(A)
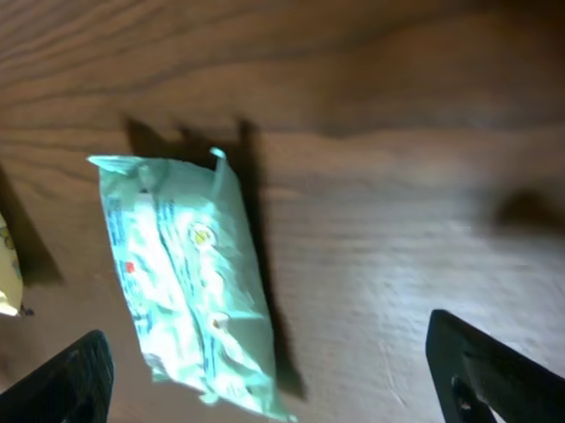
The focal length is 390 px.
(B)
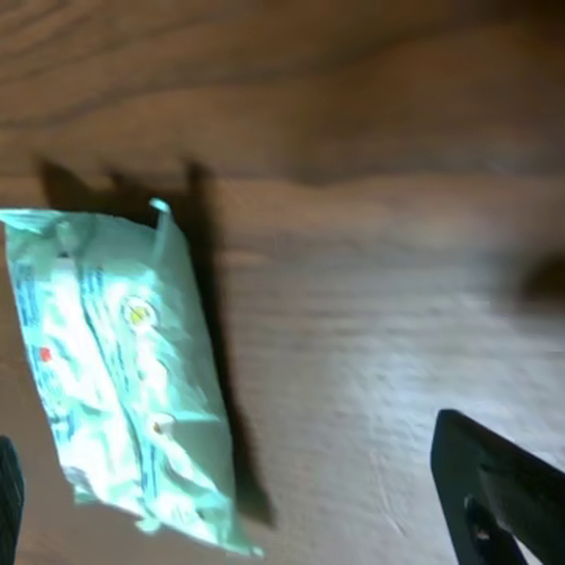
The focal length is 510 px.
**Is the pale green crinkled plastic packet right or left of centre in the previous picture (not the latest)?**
left

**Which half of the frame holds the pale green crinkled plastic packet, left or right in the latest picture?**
left

